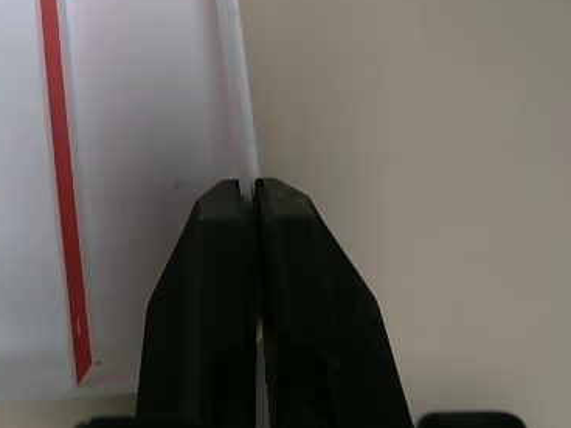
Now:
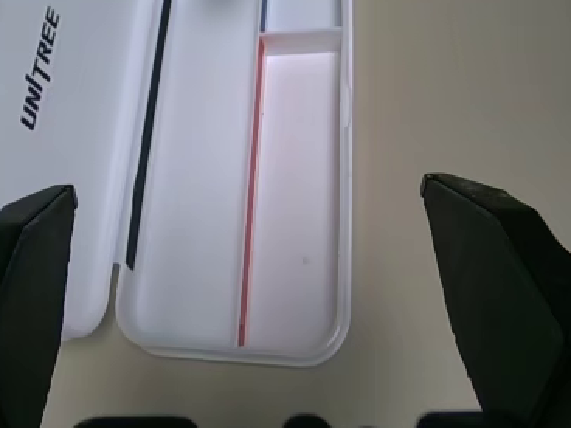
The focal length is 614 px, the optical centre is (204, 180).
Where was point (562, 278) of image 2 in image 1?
on the gripper
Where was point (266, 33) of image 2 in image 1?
out of view
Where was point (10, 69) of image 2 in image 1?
out of view
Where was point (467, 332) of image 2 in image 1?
on the gripper
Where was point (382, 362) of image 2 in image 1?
hidden
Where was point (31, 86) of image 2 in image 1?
out of view
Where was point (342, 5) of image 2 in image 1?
out of view
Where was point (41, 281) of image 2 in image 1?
on the gripper
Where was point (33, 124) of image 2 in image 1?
out of view
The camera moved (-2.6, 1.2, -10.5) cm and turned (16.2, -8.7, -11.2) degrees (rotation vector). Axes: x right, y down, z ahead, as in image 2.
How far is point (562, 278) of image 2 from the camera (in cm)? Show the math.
In image 1: it moves with the camera, so can't triangulate
Depth by eye ~ 8.2 cm
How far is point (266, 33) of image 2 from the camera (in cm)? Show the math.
In image 1: out of view, so can't triangulate
Depth by eye ~ 26.9 cm
